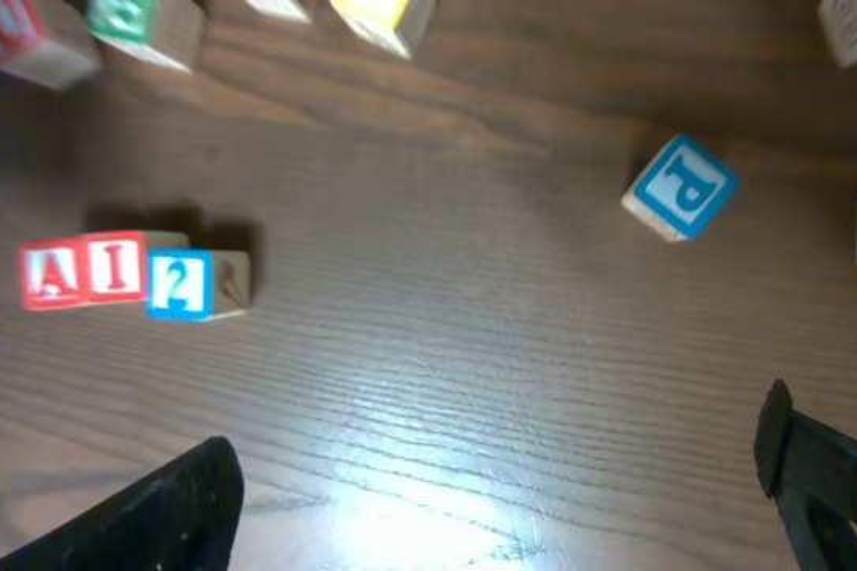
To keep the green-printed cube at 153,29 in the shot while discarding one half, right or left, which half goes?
right
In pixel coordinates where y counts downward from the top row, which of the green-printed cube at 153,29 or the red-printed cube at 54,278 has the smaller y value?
the green-printed cube
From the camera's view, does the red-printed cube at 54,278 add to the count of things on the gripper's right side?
no
